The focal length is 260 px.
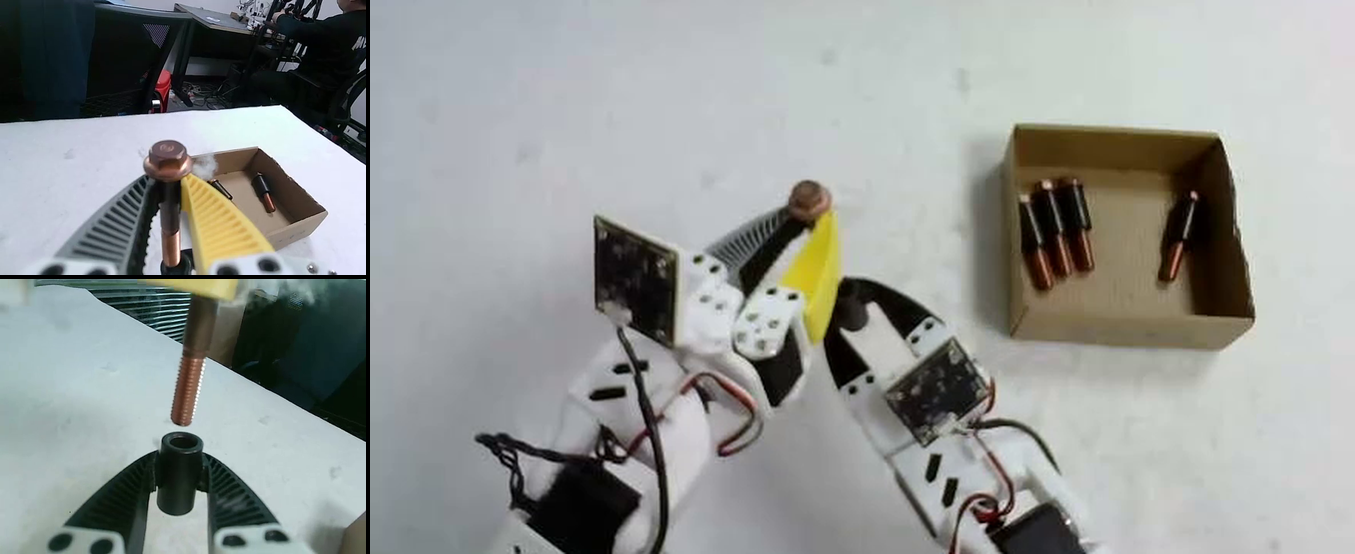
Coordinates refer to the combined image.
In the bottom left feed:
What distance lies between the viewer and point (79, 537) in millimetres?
75

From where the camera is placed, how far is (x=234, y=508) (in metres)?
0.092

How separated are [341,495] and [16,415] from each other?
0.372 metres

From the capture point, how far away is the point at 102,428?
291 millimetres

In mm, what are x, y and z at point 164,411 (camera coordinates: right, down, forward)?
(-33, -7, 343)

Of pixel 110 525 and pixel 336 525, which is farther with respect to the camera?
pixel 336 525

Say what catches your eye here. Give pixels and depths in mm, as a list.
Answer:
- sleeve (180, 477): 119 mm

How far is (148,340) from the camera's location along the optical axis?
0.511 metres

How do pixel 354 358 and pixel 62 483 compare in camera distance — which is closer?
pixel 62 483

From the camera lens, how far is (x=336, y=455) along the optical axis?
1.179 ft

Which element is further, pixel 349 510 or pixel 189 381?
pixel 349 510

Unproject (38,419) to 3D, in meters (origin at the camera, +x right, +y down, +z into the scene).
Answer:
(-0.162, 0.003, 0.278)

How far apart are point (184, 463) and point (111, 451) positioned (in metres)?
0.172

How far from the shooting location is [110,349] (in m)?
0.442

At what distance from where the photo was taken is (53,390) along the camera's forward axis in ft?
1.052

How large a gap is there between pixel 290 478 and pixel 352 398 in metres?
0.367

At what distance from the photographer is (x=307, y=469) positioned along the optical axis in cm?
32.1

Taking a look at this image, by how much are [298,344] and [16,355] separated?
444 mm
